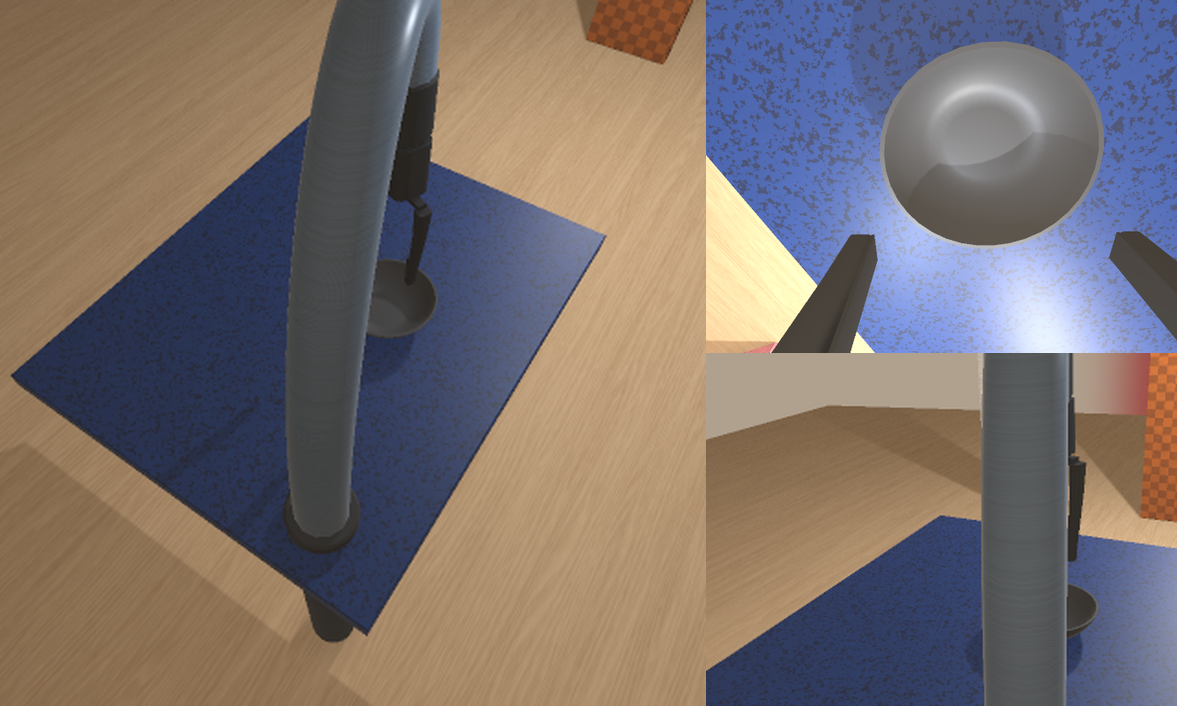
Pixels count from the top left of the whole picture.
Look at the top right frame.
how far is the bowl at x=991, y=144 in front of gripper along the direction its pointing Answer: 11.8 centimeters.
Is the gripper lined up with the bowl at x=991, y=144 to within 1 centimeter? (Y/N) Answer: N.
